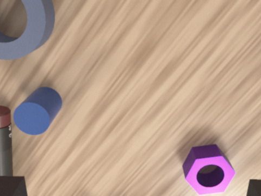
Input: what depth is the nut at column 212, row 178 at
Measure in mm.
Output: Around 211 mm.
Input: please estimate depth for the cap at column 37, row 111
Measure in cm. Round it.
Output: Around 17 cm.
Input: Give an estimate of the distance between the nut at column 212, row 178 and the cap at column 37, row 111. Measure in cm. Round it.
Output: Around 14 cm.
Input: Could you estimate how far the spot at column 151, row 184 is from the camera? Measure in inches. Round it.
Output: Around 9 in.
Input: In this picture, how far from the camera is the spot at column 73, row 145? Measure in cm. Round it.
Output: Around 21 cm.
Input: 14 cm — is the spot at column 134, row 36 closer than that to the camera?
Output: No.
